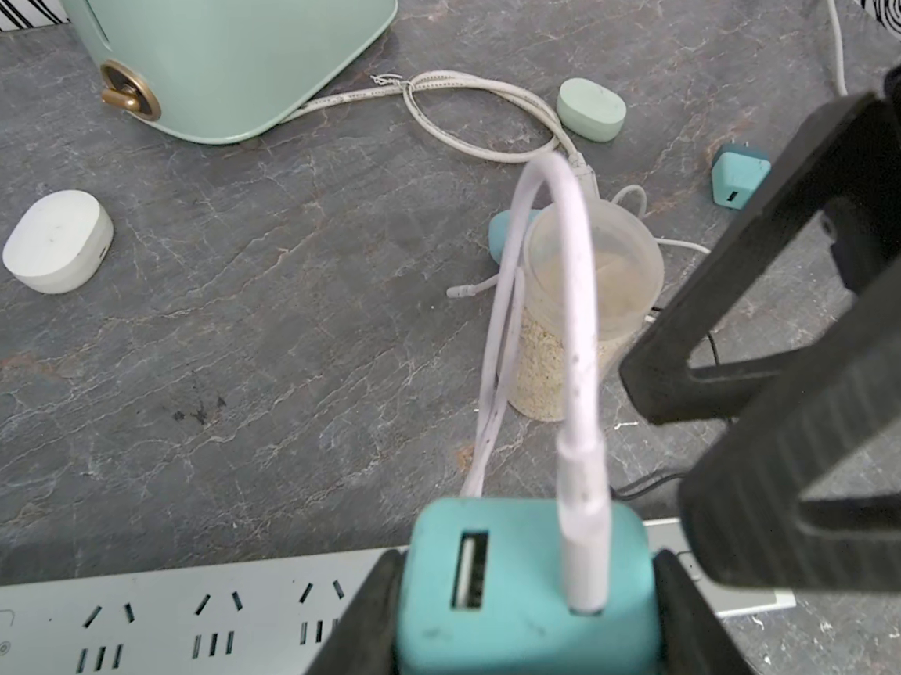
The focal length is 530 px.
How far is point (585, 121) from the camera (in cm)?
43.5
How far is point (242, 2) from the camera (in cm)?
32.2
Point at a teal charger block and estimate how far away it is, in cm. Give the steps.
Location: (516, 665)
Edges: (399, 616), (657, 616)
Apparent size = 657 - 399 = 258 px
Real size ~ 3.6 cm
Depth = focal length * real size / apparent size = 530 * 3.6 / 258 = 7.4 cm
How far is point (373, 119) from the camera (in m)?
0.428
